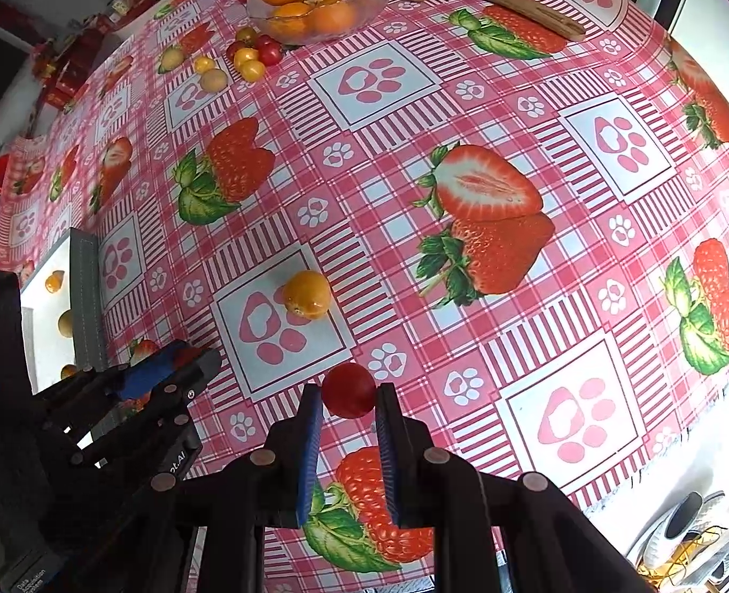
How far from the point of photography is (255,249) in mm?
193

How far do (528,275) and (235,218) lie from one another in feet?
0.587

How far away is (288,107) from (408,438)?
8.82 inches

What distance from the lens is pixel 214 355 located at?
0.594 feet

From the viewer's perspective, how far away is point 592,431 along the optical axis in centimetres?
13.3

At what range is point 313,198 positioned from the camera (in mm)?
188

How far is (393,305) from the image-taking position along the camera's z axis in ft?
0.556

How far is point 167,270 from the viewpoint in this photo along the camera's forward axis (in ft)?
0.689

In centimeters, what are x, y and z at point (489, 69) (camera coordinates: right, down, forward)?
(8.8, -15.6, 17.5)

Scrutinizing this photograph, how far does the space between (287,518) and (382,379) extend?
0.357 ft

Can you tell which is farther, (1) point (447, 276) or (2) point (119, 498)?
(1) point (447, 276)

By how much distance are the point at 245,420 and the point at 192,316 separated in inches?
3.05

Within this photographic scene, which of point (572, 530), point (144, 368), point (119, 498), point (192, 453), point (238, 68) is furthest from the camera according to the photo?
point (238, 68)

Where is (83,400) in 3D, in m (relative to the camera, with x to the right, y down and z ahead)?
(-0.150, 0.054, 0.122)

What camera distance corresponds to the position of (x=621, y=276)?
0.464 feet

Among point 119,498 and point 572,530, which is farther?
point 119,498

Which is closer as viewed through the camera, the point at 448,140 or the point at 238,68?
the point at 448,140

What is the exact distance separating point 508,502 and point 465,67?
0.240 meters

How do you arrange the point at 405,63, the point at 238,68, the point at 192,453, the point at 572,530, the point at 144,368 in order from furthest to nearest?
the point at 238,68 → the point at 405,63 → the point at 144,368 → the point at 192,453 → the point at 572,530

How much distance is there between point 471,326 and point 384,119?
0.447ft

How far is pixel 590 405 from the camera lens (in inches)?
5.37

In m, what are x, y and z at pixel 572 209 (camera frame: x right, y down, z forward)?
(0.116, -0.049, 0.153)

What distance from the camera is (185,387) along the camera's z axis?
0.479 feet
